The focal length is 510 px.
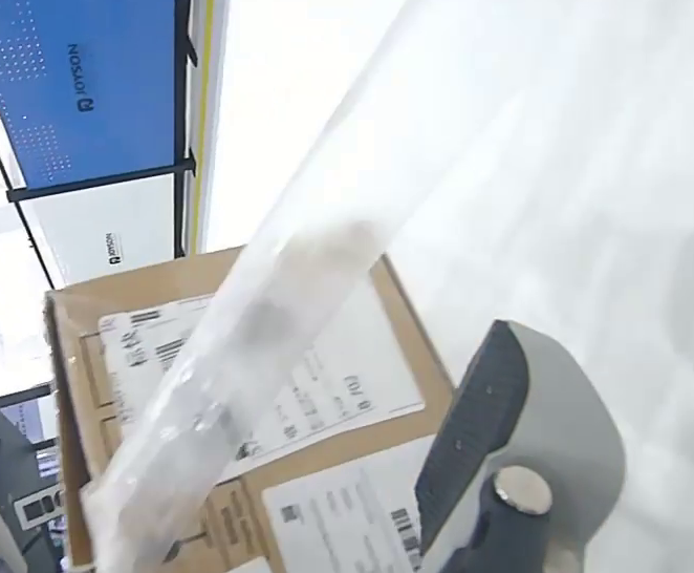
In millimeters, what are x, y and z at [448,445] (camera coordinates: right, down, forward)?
(17, 29, 94)

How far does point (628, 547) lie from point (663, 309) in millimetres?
79

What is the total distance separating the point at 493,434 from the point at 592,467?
0.01 metres

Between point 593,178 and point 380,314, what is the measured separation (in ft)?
0.36

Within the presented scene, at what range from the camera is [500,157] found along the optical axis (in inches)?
6.89

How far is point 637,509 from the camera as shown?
16.2 centimetres

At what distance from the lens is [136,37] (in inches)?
82.33

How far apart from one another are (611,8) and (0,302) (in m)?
6.23

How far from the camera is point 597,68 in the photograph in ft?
0.46

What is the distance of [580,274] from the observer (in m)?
0.16

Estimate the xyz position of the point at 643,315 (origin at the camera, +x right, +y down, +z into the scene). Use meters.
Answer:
(0.076, 0.009, 0.147)

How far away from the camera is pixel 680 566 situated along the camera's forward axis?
0.15 m

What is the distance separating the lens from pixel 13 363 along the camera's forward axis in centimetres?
492.4

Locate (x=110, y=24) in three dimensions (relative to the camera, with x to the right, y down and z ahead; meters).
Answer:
(-0.989, -1.097, 1.999)

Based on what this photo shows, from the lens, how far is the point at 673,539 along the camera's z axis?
0.15m

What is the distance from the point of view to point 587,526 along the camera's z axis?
0.08 meters

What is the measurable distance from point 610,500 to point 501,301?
114 mm

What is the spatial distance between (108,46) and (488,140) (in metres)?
2.38
